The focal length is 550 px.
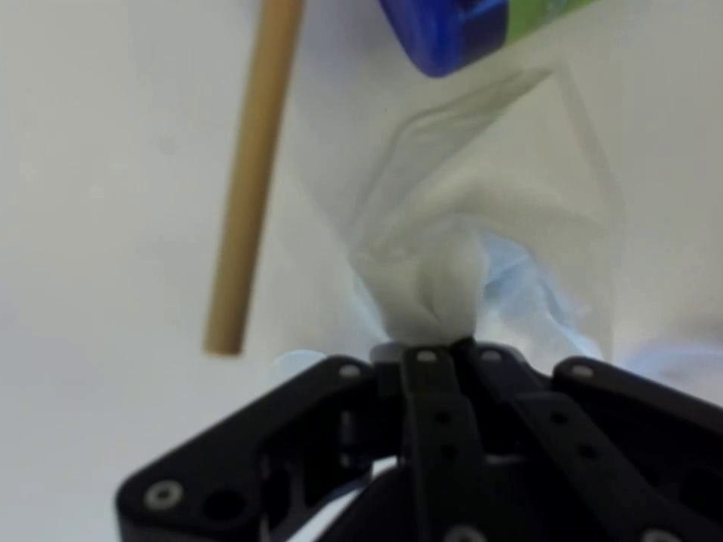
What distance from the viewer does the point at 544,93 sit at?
0.152 m

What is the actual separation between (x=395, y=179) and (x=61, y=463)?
15.4 cm

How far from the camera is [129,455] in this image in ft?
0.632

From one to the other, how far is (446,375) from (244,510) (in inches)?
2.12

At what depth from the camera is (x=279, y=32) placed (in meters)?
0.137

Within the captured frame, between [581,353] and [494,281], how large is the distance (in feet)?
0.138

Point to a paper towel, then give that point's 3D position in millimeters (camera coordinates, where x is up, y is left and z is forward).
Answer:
[509, 181], at (25, -41, 158)

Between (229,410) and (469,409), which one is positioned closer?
(469,409)

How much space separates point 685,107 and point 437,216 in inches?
2.95

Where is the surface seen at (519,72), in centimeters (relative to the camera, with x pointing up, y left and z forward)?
(5.2, -4.1, 14.9)

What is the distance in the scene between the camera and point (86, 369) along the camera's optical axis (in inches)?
6.88

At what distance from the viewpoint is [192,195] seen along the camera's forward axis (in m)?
0.153

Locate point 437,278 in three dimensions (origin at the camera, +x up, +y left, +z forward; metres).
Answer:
(-0.002, -0.020, 0.149)

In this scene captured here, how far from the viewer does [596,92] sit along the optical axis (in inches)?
6.05

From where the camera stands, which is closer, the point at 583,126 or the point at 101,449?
the point at 583,126

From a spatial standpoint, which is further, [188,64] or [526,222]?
[526,222]

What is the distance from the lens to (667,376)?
0.192 metres

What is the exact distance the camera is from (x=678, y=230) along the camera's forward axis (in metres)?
0.175
